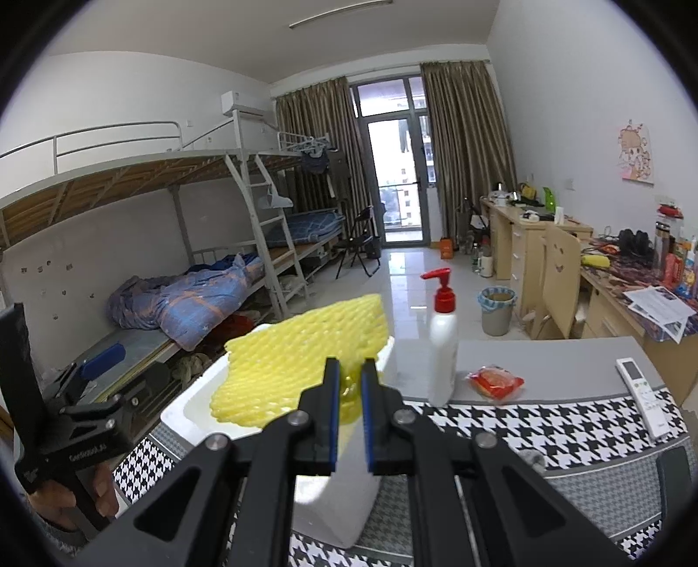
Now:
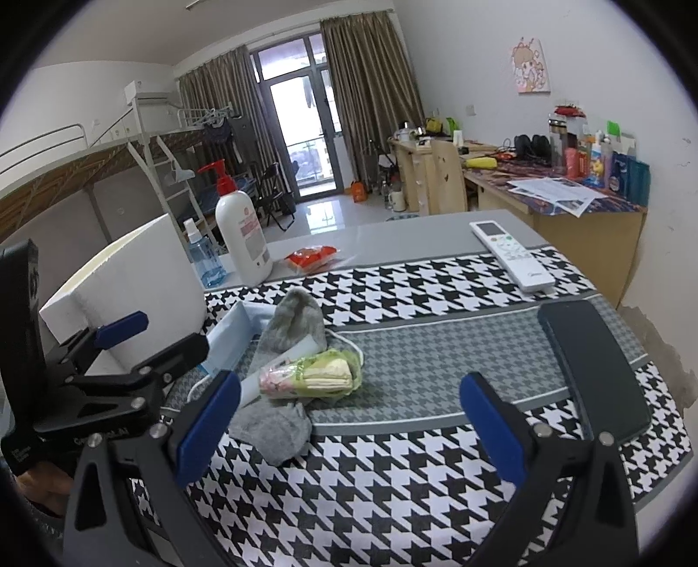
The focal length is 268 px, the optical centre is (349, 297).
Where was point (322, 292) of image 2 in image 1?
[517, 430]
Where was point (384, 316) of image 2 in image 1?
[572, 462]
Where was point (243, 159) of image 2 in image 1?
[335, 195]
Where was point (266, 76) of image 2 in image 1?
[365, 113]
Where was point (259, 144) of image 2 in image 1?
[353, 181]
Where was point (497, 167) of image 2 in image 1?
[609, 267]
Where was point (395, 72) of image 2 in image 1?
[491, 128]
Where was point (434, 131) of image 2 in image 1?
[528, 198]
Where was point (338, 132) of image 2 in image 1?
[432, 183]
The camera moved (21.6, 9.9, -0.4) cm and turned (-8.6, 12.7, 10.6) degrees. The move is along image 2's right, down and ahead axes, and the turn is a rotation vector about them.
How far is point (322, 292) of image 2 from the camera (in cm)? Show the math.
Same point in image 1: (517, 430)
Lens distortion: too large to triangulate
Depth by eye ~ 34.1 cm
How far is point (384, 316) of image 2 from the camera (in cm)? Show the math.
Same point in image 1: (572, 462)
Lens distortion: too large to triangulate
Depth by eye ~ 27.9 cm
